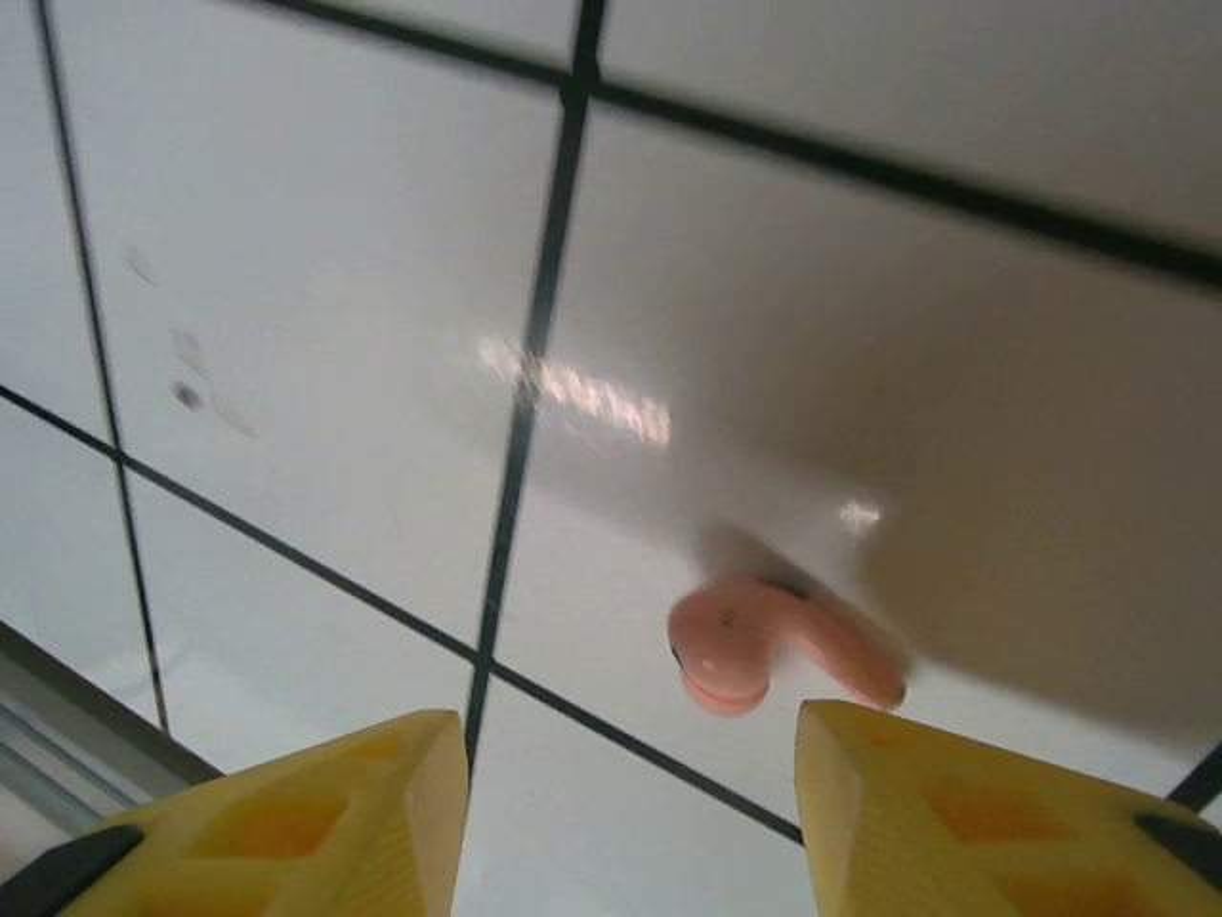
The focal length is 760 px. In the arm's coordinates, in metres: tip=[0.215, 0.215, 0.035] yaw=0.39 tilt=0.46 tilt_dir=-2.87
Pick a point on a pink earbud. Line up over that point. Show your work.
Pink earbud: pixel (728, 625)
Where the gripper would land: (681, 661)
Error right in the picture ~ 0.006 m
Error up in the picture ~ 0.006 m
Picture right, in the arm's axes = (cos(yaw), sin(yaw)) = (cos(0.39), sin(0.39)) = (0.925, 0.380)
Picture up, in the arm's axes = (-sin(yaw), cos(yaw)) = (-0.380, 0.925)
Move = error right * picture right + error up * picture up = 0.006 * (0.925, 0.380) + 0.006 * (-0.380, 0.925) = (0.003, 0.008) m
New position = tip + move = (0.215, 0.215) + (0.003, 0.008) = (0.218, 0.223) m
Distance to move = sqrt(0.003**2 + 0.008**2) = 0.009 m
Lined up already (within 0.02 m)? 0.009 < 0.02, so yes
